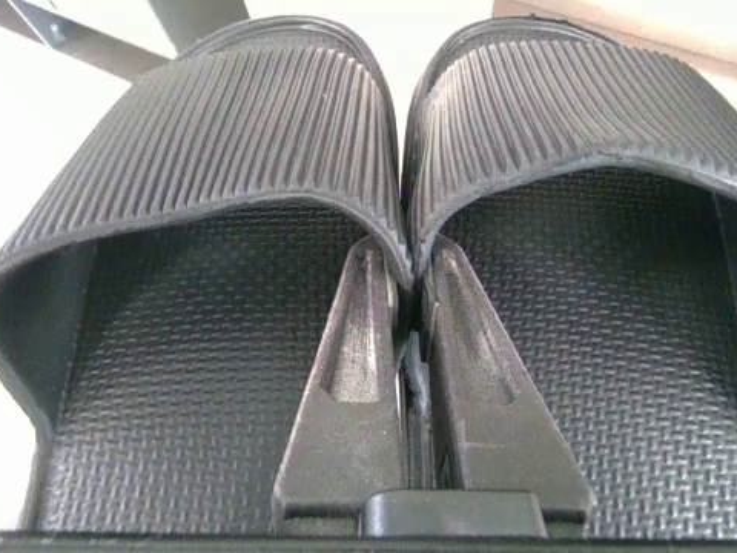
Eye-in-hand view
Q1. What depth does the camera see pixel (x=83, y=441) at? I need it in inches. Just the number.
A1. 4.6

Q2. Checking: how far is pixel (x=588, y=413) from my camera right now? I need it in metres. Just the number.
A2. 0.115

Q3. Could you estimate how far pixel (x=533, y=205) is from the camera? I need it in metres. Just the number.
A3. 0.132

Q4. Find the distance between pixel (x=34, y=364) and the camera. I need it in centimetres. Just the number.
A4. 11.2

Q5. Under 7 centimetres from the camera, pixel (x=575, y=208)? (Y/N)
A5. N

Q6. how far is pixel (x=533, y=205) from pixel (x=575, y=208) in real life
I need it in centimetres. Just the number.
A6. 1.1

